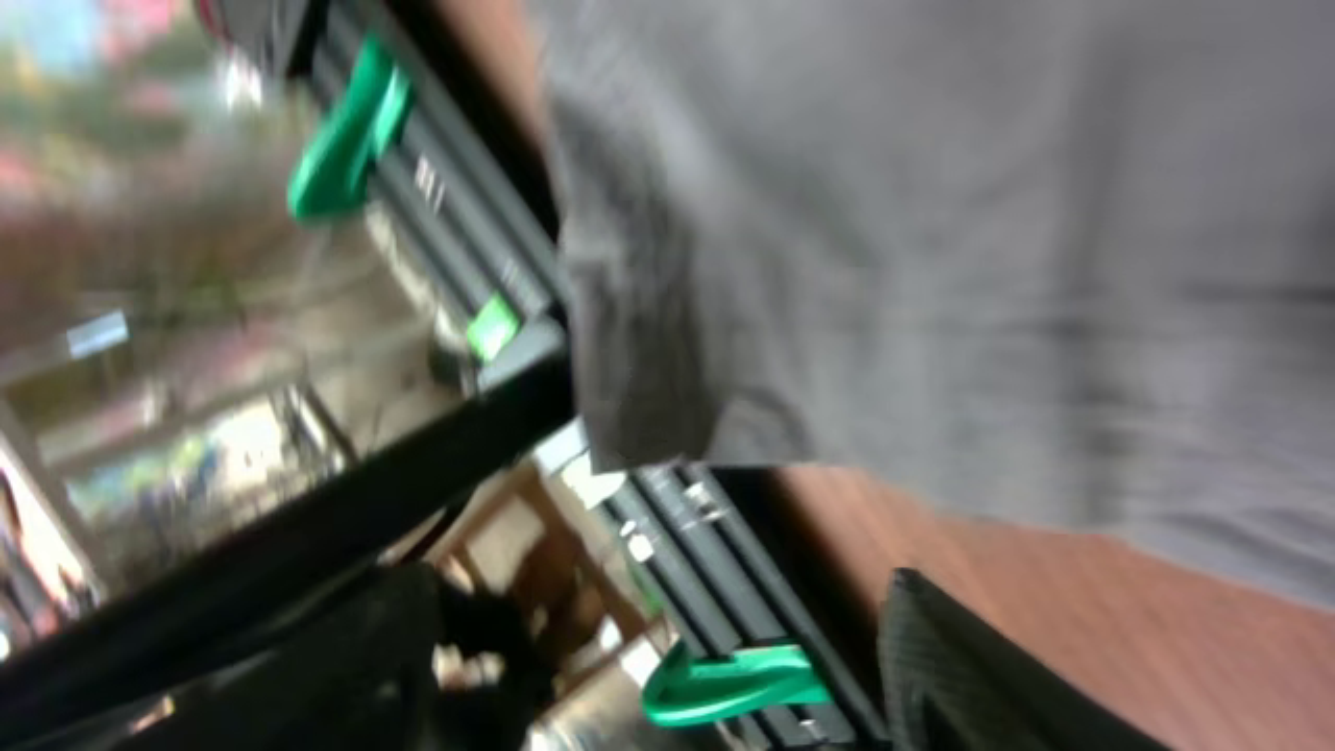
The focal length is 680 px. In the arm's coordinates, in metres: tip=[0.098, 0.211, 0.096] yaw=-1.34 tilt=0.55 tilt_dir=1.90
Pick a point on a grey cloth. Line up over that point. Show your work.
Grey cloth: pixel (948, 236)
Going straight down, the gripper lands at: (880, 343)
Offset right in the image ≈ 0.011 m
Offset up in the image ≈ 0.030 m
Image right, in the arm's axes = (cos(yaw), sin(yaw)) = (cos(-1.34), sin(-1.34)) = (0.229, -0.973)
Image up, in the arm's axes = (-sin(yaw), cos(yaw)) = (0.973, 0.229)
Move = offset right · image right + offset up · image up = 0.011 · (0.229, -0.973) + 0.030 · (0.973, 0.229) = (0.032, -0.004) m
Target = tip + move = (0.098, 0.211) + (0.032, -0.004) = (0.130, 0.207) m
Distance to move = √(0.032² + (-0.004)²) = 0.032 m
Lined up to begin with (within 0.02 m)? 0.032 ≥ 0.02, so no
